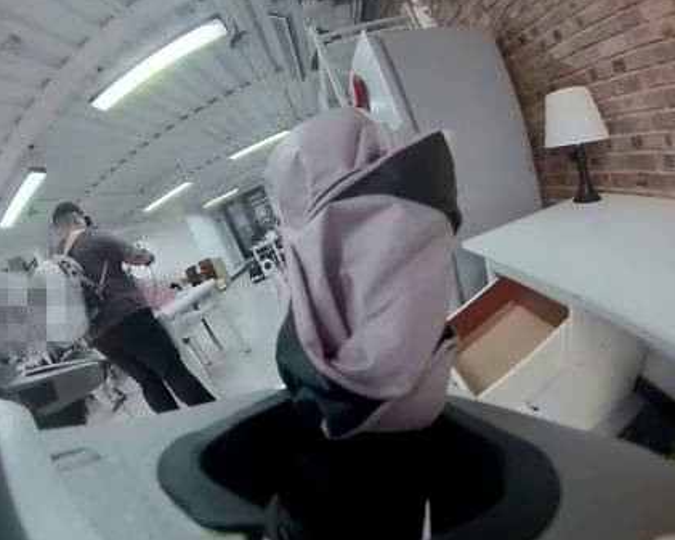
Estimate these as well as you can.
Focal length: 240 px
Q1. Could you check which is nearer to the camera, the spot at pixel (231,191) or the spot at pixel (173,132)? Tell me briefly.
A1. the spot at pixel (173,132)

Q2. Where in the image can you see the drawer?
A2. (517,337)

